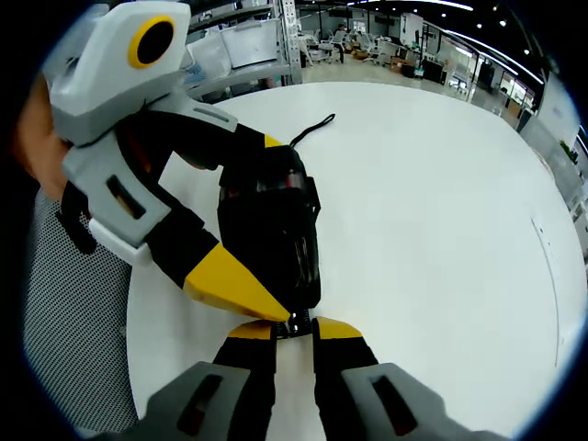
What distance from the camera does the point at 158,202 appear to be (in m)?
0.067

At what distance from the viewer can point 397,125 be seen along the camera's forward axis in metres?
0.242

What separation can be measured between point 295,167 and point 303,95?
32.9 centimetres

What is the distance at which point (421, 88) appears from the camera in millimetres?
2262

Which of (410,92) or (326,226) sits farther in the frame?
(410,92)

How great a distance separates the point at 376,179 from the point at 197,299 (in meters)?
0.187

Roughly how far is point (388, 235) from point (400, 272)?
3.3 cm

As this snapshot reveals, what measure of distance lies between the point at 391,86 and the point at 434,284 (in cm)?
48.2

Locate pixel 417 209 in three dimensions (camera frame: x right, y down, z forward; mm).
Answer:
(117, -18, 162)

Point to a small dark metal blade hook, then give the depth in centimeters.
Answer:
(294, 320), 11.3 centimeters

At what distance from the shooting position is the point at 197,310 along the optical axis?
0.434ft

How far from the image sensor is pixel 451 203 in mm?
162

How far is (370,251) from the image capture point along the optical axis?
14.6cm

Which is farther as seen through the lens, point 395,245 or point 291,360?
point 395,245

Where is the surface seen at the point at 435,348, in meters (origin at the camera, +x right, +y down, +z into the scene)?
(0.105, 0.092, 0.097)

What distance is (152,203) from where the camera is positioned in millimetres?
65

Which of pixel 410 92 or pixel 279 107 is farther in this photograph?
pixel 410 92

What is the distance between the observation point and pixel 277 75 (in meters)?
0.665
